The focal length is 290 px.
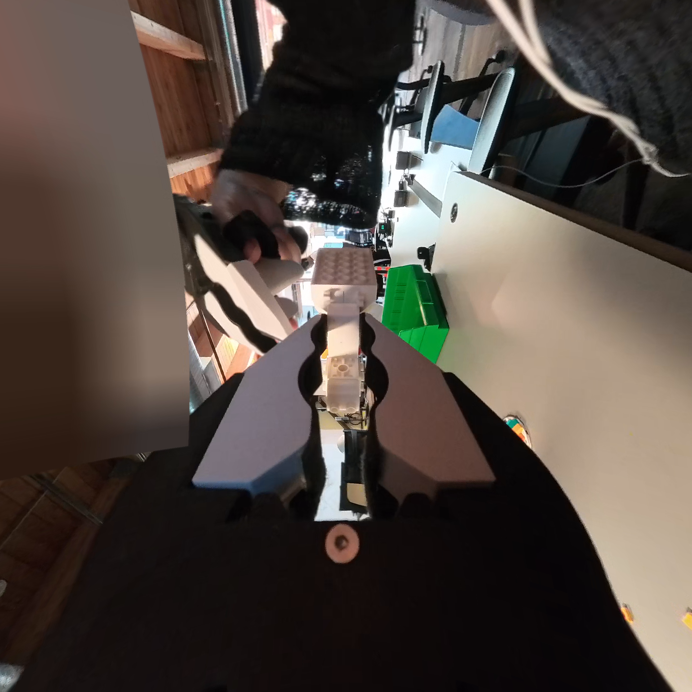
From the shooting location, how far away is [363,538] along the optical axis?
0.051 m

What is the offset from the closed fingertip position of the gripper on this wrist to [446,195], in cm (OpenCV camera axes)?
(20.8, -29.8, 45.1)

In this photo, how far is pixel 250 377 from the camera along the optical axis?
0.304 ft

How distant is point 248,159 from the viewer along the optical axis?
0.228 meters

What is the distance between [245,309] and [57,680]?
16.2 cm

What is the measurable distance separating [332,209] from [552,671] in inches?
9.17

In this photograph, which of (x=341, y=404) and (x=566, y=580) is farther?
(x=341, y=404)

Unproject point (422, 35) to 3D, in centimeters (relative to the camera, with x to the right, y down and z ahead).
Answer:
(82.0, -331.0, 309.5)

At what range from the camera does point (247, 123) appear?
226mm

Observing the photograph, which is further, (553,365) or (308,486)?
(553,365)

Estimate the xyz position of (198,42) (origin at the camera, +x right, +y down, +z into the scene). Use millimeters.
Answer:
(-2188, -4513, 4315)

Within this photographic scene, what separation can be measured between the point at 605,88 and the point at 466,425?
131mm

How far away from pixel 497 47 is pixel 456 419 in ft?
8.748

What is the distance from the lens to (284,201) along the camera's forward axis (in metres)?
0.250

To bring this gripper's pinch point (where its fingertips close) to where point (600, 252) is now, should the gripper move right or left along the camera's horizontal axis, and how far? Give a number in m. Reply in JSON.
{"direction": "right", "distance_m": 0.211}

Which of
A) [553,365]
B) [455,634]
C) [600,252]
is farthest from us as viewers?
[553,365]

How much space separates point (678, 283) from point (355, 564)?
0.263m

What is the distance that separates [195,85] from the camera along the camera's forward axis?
4576 mm

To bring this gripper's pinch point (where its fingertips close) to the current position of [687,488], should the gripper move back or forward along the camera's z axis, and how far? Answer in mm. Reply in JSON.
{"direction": "forward", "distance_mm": 28}

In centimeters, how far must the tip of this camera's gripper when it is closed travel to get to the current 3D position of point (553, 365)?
25.7

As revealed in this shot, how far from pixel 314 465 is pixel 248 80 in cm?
655.0

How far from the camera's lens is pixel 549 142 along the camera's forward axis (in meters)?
0.733

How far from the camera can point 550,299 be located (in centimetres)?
30.0

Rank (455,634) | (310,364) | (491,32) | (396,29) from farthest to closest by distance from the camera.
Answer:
(491,32), (396,29), (310,364), (455,634)

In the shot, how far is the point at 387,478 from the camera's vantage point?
72 millimetres

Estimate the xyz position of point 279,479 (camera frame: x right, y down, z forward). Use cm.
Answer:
(-1.5, 3.0, 6.6)

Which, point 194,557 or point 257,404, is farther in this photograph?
point 257,404
